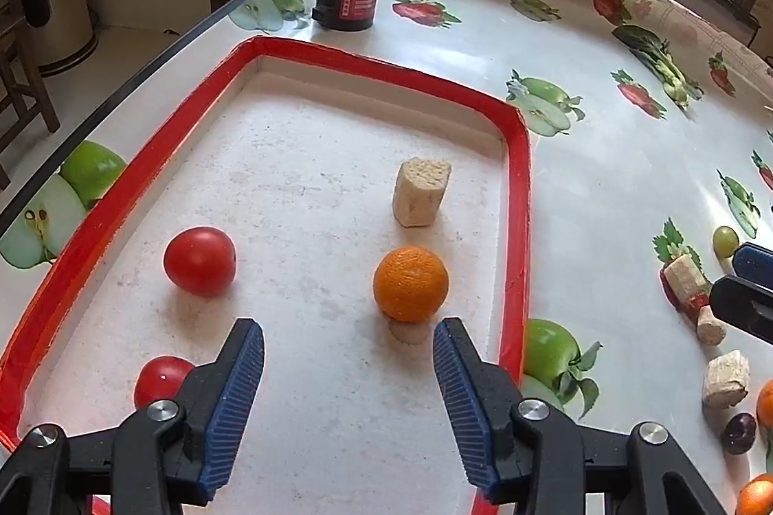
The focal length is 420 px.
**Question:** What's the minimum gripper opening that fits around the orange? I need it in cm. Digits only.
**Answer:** 3.4

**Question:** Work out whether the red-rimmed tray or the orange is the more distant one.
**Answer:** red-rimmed tray

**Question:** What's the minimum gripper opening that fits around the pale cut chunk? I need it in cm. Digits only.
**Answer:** 2.6

